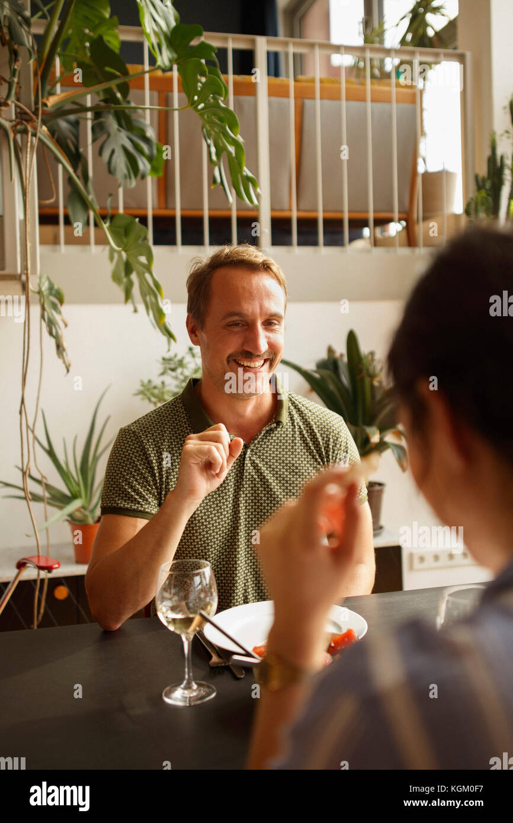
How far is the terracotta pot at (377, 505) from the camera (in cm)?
306.2
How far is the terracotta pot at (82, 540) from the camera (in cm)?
278.9
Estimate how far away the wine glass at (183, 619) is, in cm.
99.2
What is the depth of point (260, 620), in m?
1.17
